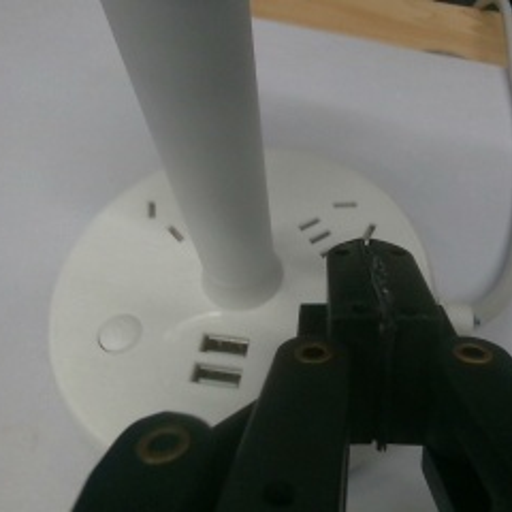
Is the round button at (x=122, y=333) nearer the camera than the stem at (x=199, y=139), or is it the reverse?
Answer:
The stem.
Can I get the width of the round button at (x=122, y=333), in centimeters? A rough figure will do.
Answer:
Approximately 1 centimeter.
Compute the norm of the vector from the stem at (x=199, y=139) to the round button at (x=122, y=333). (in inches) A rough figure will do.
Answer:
Approximately 3 inches.
